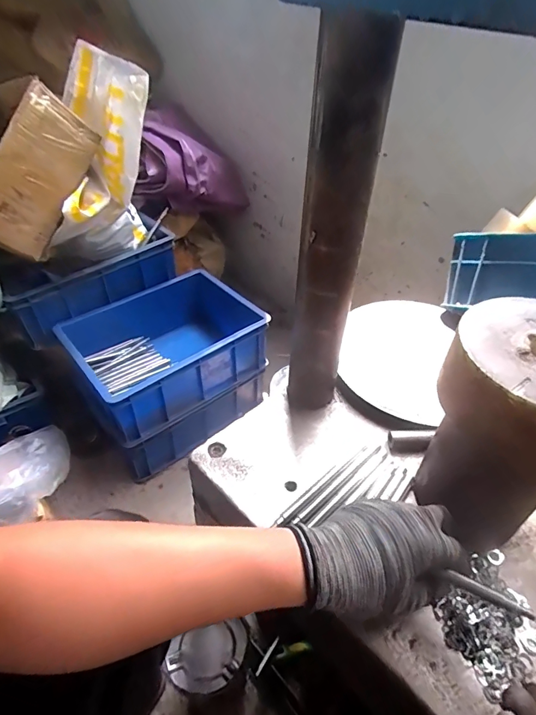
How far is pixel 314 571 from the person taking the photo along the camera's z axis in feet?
1.132

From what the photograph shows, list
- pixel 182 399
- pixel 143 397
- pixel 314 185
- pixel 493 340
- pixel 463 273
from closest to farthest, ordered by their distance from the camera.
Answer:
pixel 493 340
pixel 314 185
pixel 463 273
pixel 143 397
pixel 182 399

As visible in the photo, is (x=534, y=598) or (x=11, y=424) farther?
(x=11, y=424)

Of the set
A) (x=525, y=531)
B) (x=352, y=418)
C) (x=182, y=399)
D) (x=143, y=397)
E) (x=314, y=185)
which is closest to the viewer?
(x=314, y=185)

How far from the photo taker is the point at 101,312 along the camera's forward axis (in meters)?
1.017

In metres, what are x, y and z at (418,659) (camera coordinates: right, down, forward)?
(0.132, 0.264, 0.378)

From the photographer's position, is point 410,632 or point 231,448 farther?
point 231,448

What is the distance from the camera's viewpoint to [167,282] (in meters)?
1.078

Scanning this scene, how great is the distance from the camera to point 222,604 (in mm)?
343

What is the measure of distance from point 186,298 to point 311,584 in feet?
2.886

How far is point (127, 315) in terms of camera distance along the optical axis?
3.484ft

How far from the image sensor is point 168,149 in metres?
1.095

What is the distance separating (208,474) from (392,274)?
0.782 metres

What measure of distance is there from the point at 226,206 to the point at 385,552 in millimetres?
1147

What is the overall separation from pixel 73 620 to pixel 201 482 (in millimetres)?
247

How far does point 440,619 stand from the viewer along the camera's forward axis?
401 millimetres

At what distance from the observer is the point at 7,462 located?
2.659ft

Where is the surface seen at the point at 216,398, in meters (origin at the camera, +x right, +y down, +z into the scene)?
(-0.119, 0.094, 0.999)

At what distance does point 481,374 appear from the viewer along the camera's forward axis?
33.1 cm

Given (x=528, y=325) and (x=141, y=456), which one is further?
(x=141, y=456)

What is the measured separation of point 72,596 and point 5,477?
59.1 centimetres

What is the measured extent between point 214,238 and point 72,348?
0.604 metres

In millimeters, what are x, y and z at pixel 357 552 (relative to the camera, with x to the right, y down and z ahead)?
(73, 160, 356)
